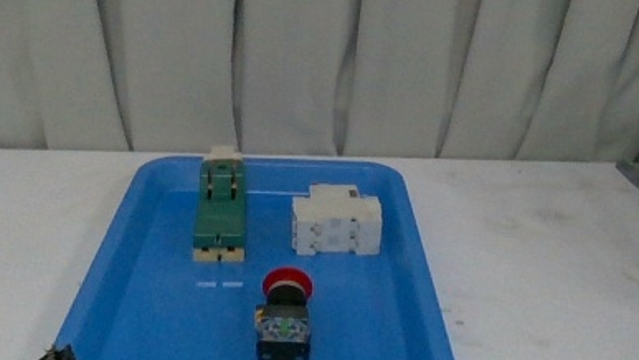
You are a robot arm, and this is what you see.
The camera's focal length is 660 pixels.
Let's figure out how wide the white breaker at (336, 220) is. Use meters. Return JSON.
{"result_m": 0.078}
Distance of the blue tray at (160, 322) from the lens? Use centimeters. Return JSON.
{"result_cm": 50.7}
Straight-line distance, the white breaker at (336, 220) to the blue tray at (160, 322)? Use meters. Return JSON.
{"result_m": 0.181}
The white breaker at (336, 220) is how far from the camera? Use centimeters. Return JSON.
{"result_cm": 58.8}
